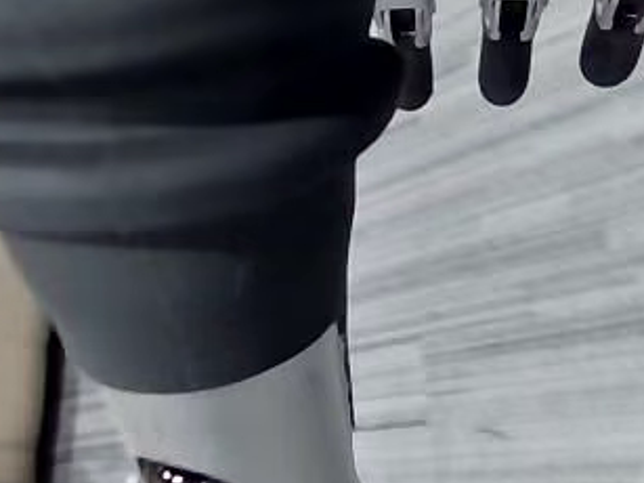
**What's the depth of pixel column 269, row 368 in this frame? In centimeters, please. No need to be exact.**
It's 6 centimeters away.

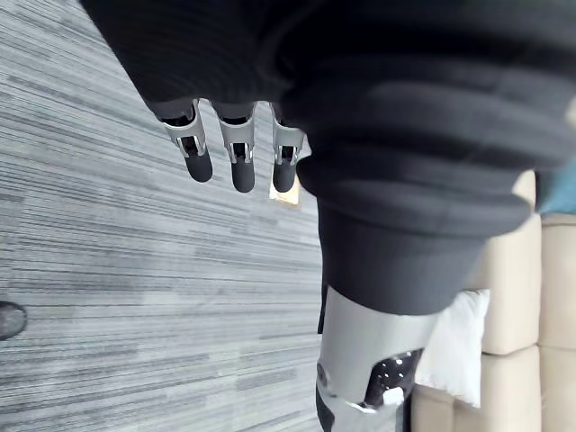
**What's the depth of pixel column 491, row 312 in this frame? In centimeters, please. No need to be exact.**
It's 104 centimeters away.

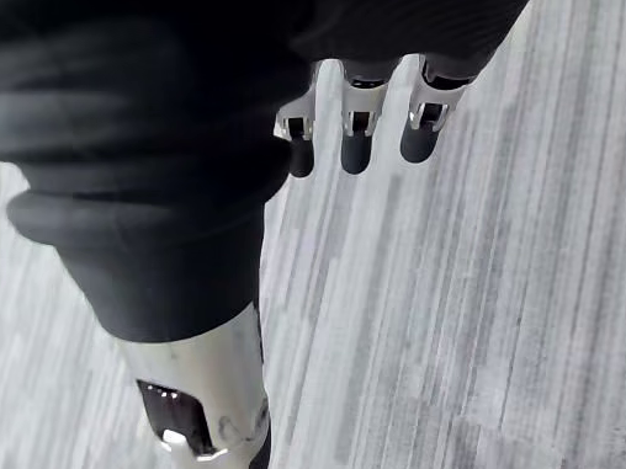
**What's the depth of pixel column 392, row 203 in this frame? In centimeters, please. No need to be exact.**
It's 64 centimeters away.

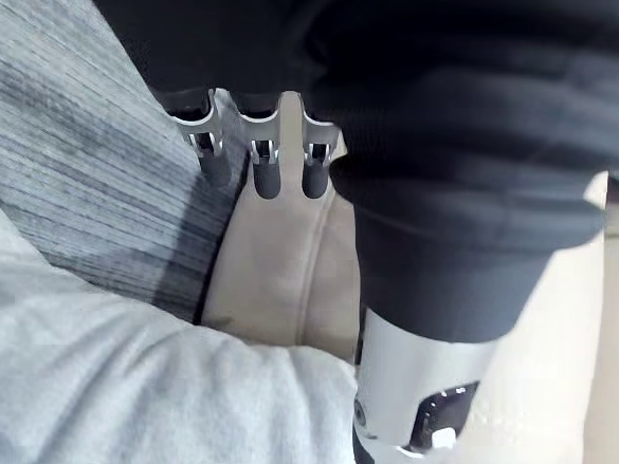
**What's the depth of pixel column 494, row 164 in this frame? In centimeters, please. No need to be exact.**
It's 5 centimeters away.

